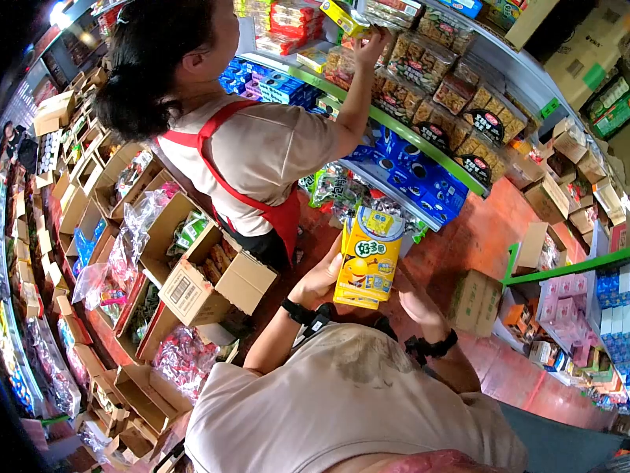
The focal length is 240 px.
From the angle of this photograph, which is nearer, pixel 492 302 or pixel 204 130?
pixel 204 130

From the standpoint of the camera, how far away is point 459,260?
1.575 meters

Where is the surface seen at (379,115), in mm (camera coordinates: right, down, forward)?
(225, -445, 784)

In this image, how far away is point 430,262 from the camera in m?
1.559

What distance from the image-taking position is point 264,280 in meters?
0.847

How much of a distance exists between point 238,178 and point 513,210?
2.490m

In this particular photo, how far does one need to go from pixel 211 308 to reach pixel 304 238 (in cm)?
92.6

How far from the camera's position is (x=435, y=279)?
1.498m

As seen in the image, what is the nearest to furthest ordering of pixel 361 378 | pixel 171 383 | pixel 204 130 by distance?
pixel 361 378 < pixel 204 130 < pixel 171 383

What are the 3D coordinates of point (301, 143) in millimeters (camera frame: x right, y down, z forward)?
(-28, -163, 405)

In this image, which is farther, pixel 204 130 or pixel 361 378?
pixel 204 130

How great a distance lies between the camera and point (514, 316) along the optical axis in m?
1.260

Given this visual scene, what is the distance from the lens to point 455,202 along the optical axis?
38.75 inches

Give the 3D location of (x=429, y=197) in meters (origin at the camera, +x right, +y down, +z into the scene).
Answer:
(0.508, -0.181, 0.989)

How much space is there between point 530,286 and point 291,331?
1.879 meters

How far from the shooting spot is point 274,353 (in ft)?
1.448

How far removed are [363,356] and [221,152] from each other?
42.6 cm

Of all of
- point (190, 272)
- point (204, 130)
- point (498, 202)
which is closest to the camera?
point (204, 130)

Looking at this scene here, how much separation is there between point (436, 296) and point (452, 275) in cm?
22.6

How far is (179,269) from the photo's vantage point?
32.35 inches

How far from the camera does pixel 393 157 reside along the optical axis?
3.308ft

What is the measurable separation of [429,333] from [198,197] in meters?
1.269
